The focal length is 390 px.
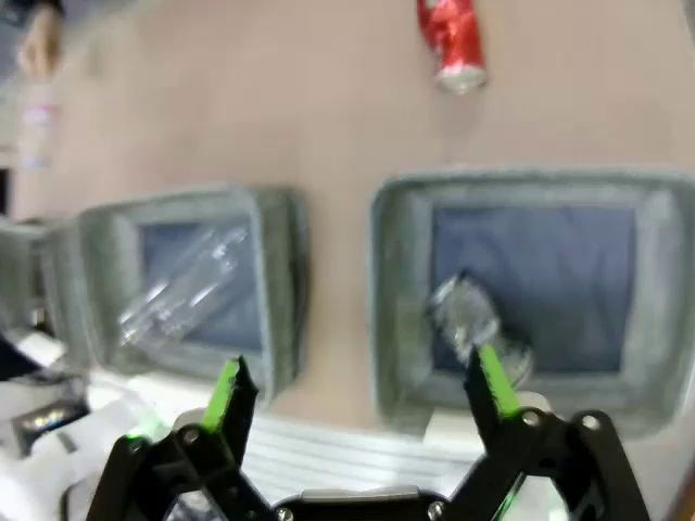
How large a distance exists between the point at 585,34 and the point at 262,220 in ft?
1.245

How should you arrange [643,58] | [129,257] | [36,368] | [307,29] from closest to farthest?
[643,58] → [307,29] → [129,257] → [36,368]

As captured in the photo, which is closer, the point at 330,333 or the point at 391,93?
the point at 391,93

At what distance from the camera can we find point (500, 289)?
0.361 m

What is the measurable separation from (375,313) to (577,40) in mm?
343

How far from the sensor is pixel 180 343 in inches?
19.47

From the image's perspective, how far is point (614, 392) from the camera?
322 millimetres

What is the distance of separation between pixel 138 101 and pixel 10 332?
19.99 inches

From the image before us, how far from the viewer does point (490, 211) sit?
0.355 metres

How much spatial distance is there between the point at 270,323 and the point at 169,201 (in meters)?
0.198

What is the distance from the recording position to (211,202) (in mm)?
425

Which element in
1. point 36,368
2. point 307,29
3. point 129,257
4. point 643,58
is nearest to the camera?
point 643,58

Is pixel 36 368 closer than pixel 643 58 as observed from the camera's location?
No

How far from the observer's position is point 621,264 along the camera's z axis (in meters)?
0.317

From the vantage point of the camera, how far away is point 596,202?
312 mm

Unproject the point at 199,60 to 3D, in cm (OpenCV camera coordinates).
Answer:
(-20.0, -27.9, 45.7)

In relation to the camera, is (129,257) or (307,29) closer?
(307,29)

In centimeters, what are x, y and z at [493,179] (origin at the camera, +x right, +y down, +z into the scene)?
(11.6, -7.0, 29.7)

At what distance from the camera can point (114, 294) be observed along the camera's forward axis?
1.575 feet

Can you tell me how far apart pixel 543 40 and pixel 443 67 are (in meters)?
0.125

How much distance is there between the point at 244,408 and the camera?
12.3 centimetres

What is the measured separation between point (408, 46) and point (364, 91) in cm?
7.0

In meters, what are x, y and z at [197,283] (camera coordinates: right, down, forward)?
(-0.191, 0.021, 0.478)
